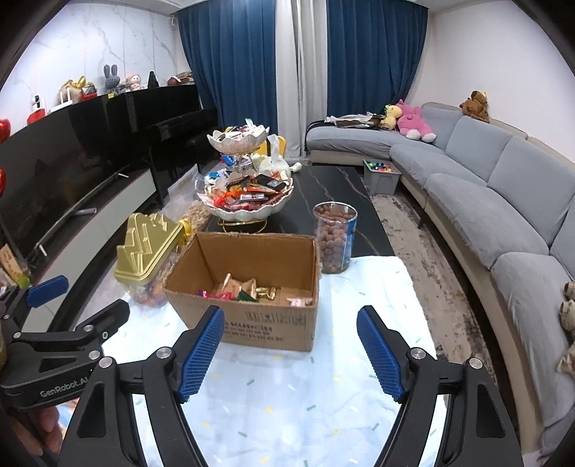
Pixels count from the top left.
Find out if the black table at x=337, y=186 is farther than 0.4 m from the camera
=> yes
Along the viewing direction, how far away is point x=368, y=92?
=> approx. 2.01 m
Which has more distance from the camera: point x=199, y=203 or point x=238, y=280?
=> point x=199, y=203
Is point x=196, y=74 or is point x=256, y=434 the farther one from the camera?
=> point x=196, y=74
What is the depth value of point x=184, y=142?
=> approx. 1.73 m
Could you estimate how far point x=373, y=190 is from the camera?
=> approx. 1.66 m
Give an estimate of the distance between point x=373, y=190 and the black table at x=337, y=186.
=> approx. 0.93 m
